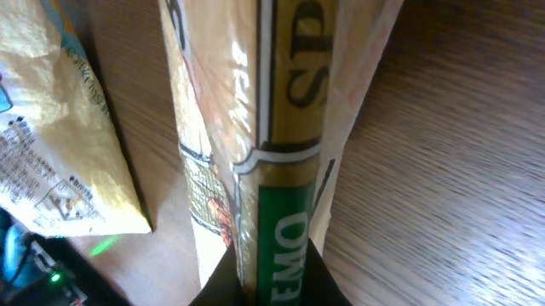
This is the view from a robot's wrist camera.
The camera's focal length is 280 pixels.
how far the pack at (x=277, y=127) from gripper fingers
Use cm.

6.4 centimetres

